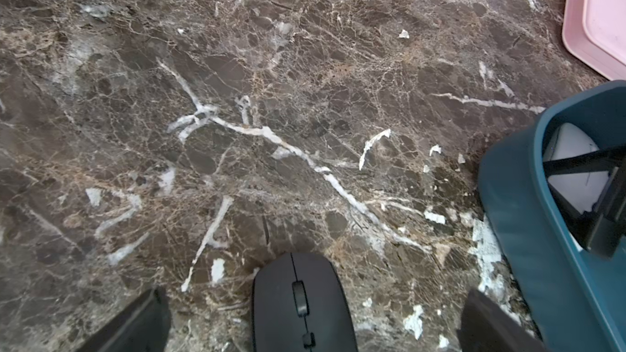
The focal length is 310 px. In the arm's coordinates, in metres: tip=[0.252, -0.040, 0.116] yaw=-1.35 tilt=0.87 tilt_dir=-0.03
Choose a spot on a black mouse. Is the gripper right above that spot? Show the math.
Black mouse: at (304, 337)
Going straight down, the gripper lands at: (269, 283)
Gap right in the image ≈ 0.019 m
Gap up in the image ≈ -0.025 m
Image right, in the arm's axes = (cos(yaw), sin(yaw)) = (cos(-1.35), sin(-1.35)) = (0.219, -0.976)
Image up, in the arm's axes = (-sin(yaw), cos(yaw)) = (0.976, 0.219)
Move = gap right * image right + gap up * image up = 0.019 * (0.219, -0.976) + (-0.025) * (0.976, 0.219) = (-0.020, -0.024) m
Goal = tip + move = (0.252, -0.040) + (-0.020, -0.024) = (0.232, -0.064) m
Distance to move = sqrt((-0.020)^2 + (-0.024)^2) = 0.031 m
Lined up (within 0.02 m)? 0.031 >= 0.02, so no
